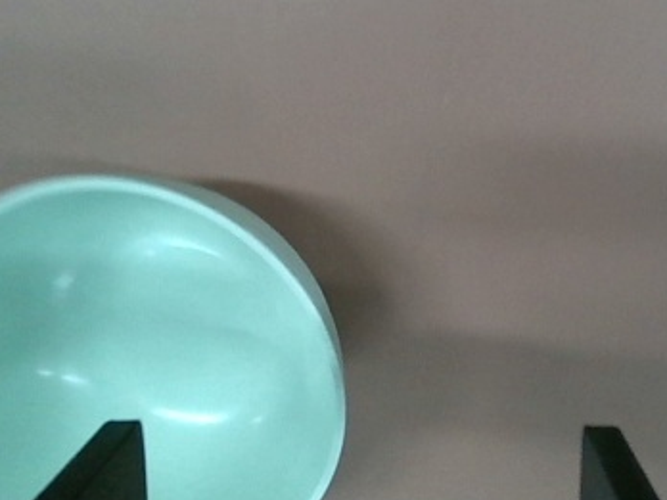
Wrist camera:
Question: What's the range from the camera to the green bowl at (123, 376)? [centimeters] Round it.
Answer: Somewhere near 29 centimeters.

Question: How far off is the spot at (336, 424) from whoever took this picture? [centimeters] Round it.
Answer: It's roughly 23 centimeters from the lens.

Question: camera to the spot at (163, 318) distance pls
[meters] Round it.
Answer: 0.28 meters.

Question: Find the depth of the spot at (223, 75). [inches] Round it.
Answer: Somewhere near 10 inches.

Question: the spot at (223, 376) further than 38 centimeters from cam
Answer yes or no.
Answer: no

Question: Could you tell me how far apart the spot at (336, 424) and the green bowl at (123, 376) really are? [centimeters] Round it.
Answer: Estimated: 10 centimeters.

